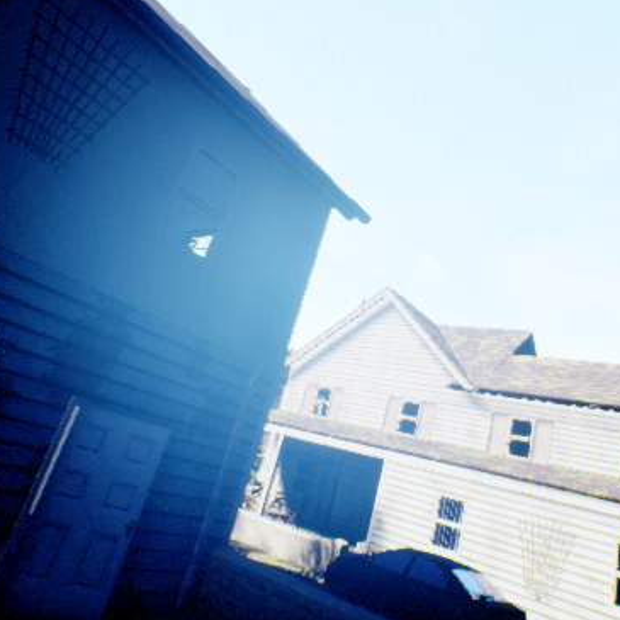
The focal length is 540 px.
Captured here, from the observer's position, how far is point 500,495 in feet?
52.2

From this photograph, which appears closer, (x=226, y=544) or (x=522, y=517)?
(x=226, y=544)

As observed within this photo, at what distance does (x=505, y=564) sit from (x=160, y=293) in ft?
42.0

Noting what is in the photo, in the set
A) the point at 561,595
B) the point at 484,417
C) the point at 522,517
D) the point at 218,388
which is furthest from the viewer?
the point at 484,417

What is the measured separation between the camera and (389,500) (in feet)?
59.1

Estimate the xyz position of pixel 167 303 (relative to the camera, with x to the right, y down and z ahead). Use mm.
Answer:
(-1916, -131, 7675)

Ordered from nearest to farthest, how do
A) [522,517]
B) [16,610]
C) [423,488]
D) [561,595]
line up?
1. [16,610]
2. [561,595]
3. [522,517]
4. [423,488]

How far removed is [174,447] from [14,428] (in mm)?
2127

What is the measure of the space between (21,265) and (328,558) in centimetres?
1362

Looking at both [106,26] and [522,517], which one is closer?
[106,26]

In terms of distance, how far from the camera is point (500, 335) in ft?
90.7

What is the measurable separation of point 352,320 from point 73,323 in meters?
22.2

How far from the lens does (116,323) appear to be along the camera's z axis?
7.15 m

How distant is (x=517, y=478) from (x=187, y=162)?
13.0 metres

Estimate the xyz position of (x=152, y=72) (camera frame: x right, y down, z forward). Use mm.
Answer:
(-2107, -3225, 7252)

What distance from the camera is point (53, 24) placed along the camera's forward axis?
6.27 meters

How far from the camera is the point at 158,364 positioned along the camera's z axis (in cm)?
764

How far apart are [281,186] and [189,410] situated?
387 centimetres

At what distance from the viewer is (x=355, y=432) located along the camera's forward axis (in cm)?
2224

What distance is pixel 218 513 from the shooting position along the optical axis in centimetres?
857

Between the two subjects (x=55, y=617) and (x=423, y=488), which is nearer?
(x=55, y=617)

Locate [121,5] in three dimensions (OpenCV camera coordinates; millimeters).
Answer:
(-2345, -3828, 6694)

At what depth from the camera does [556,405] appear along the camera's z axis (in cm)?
2053
